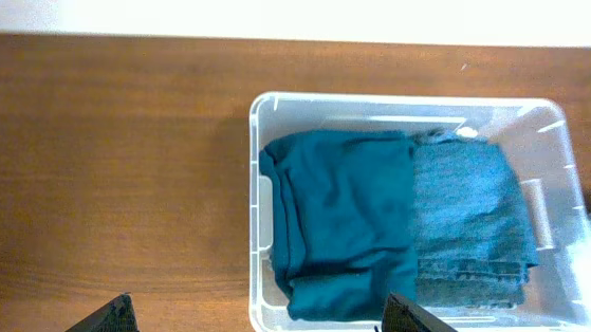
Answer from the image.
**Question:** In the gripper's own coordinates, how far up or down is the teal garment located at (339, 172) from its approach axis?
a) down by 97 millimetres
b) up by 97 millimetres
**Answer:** a

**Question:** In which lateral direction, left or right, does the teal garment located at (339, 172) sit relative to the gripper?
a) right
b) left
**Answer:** a

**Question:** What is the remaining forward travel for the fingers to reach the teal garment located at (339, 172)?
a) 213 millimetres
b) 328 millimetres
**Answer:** b

